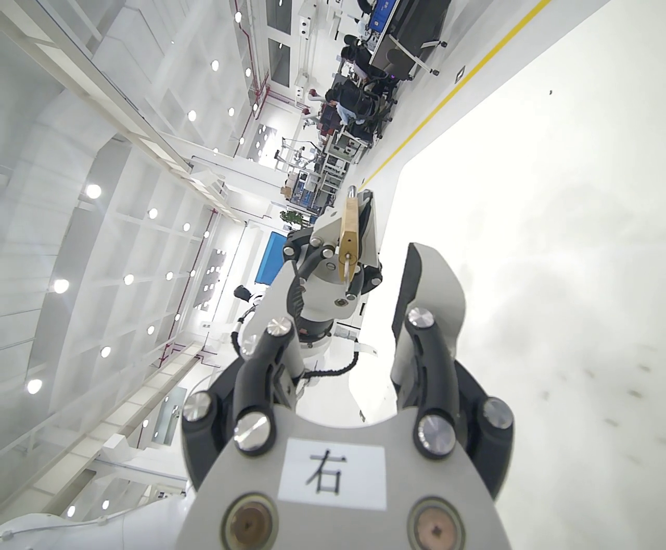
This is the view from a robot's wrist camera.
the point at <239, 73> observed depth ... 4983 millimeters
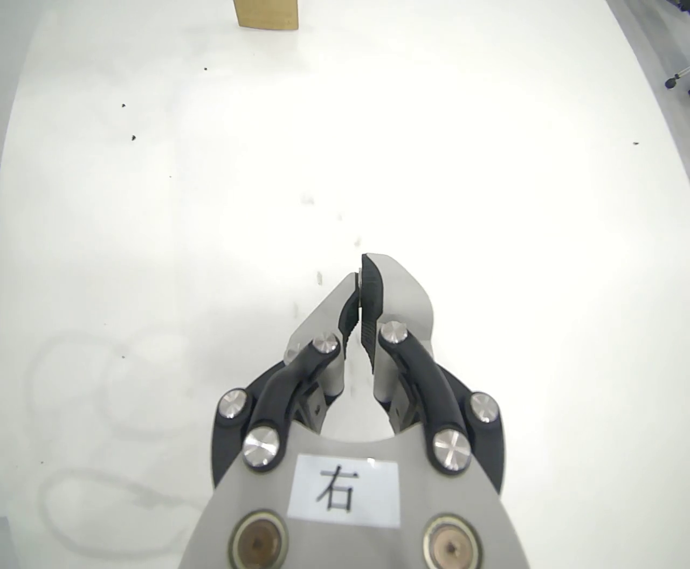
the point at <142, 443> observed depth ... 130 millimeters
